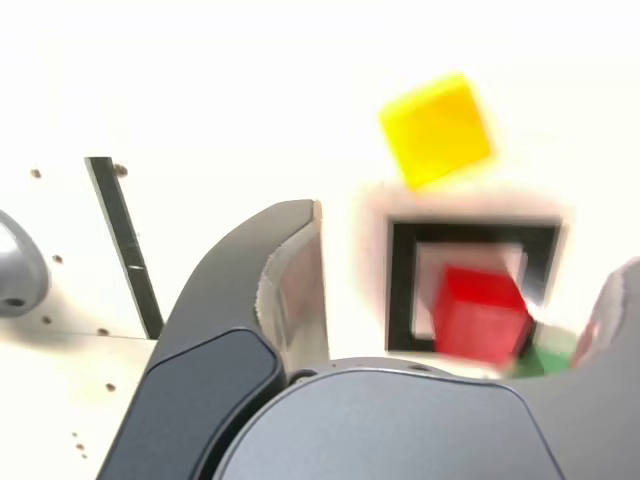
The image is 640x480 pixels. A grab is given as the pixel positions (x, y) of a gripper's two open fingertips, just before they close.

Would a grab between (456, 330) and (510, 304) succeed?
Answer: No

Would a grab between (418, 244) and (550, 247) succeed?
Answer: No

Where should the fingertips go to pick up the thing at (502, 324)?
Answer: [[411, 302], [531, 311]]

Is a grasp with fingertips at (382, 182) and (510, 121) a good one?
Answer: Yes

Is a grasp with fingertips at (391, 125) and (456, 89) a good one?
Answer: No

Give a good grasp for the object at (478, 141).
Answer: [[373, 151], [493, 93]]

